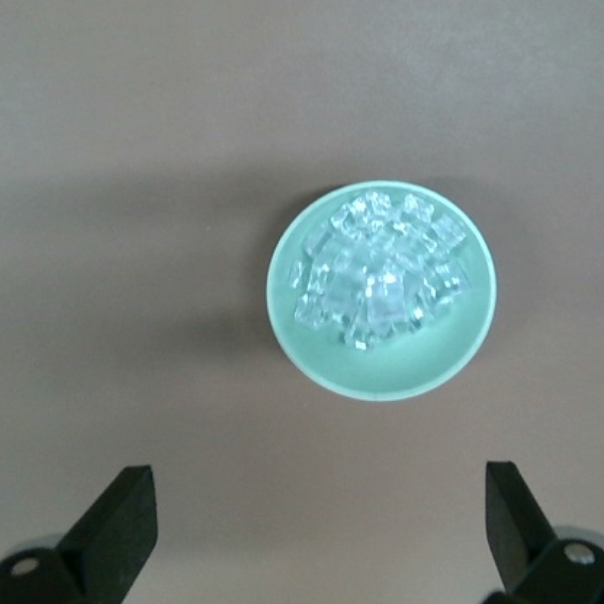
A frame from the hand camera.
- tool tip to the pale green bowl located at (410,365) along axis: 19.5 centimetres
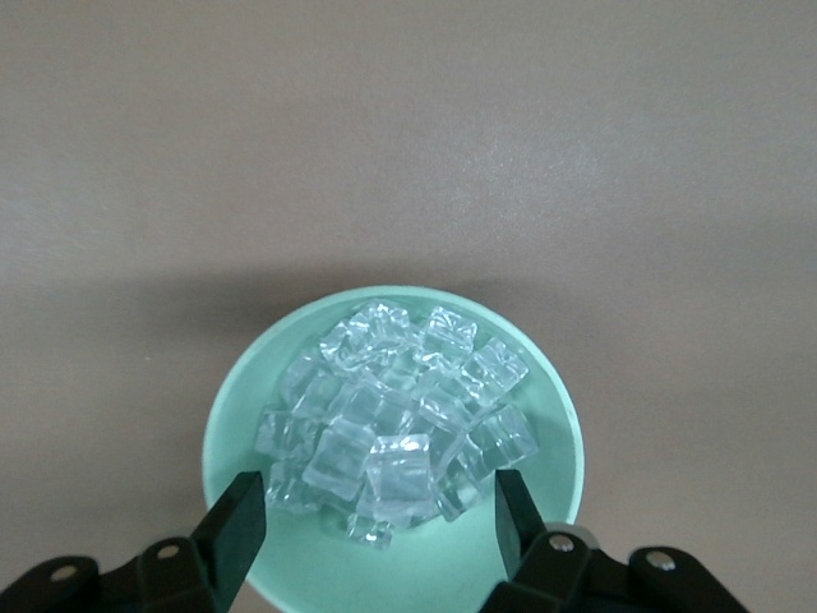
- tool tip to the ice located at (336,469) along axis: 3.9 centimetres
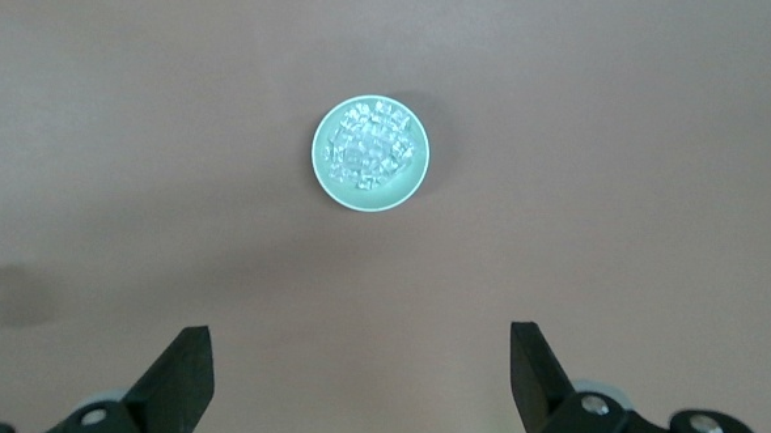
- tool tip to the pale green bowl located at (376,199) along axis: 44.0 centimetres
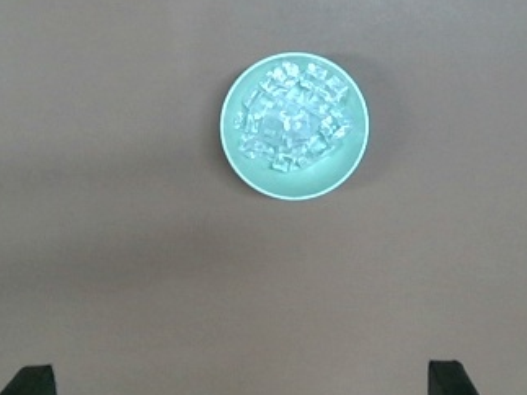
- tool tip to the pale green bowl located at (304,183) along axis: 43.4 centimetres
